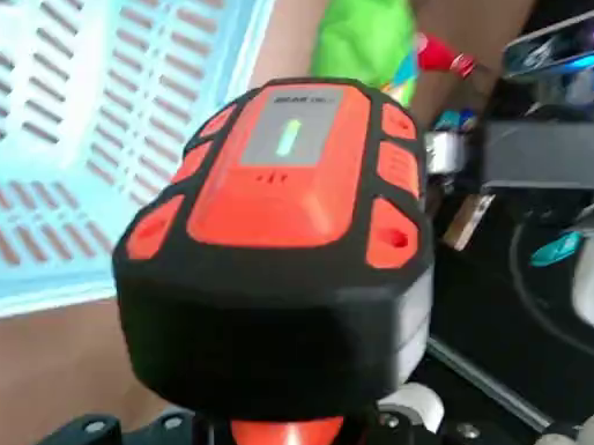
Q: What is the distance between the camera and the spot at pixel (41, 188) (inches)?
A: 17.4 in or so.
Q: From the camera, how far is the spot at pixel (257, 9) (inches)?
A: About 13.6 in.
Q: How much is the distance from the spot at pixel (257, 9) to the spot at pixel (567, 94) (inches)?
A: roughly 8.9 in
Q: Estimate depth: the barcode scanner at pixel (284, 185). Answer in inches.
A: Its depth is about 3.4 in.
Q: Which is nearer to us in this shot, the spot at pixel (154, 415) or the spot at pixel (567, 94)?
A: The spot at pixel (567, 94), I think.
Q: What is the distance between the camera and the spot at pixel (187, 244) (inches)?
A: I'd say 3.1 in.
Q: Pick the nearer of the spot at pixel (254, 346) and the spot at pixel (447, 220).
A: Should be the spot at pixel (254, 346).
